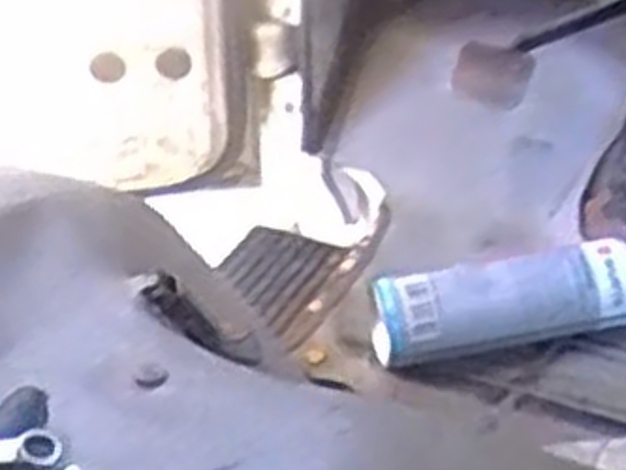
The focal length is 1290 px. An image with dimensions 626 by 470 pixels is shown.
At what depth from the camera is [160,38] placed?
115.5 centimetres

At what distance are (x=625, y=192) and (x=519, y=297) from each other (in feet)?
0.47

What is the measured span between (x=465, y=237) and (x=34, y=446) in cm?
61.0

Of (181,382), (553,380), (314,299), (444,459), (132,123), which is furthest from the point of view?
(132,123)

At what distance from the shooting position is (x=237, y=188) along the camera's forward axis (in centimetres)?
131.7

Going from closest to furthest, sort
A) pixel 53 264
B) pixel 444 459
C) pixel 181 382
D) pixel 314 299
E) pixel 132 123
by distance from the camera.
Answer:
1. pixel 444 459
2. pixel 181 382
3. pixel 53 264
4. pixel 314 299
5. pixel 132 123

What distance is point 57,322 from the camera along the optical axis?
25.50 inches

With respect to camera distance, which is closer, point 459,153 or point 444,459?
point 444,459

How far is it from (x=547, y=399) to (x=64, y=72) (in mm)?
513

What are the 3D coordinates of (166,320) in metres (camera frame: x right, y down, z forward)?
(-0.076, 0.044, 0.679)

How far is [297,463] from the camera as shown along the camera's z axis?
56.6cm

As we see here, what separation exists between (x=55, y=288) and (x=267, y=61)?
0.56 metres

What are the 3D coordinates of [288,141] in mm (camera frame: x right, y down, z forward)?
(-24, -90, 1248)

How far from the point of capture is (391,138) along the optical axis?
1.17 m

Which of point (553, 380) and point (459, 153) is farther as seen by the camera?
point (459, 153)

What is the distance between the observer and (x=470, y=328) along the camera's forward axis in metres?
0.93

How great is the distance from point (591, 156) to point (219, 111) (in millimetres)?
354

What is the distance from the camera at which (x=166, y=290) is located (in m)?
0.70

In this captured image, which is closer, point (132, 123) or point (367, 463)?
point (367, 463)

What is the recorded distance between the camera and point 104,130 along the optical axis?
1194 millimetres

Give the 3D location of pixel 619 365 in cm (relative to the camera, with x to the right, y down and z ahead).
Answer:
(22.6, 9.6, 96.1)

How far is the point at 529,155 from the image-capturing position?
3.711ft

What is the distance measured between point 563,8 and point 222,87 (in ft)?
1.09
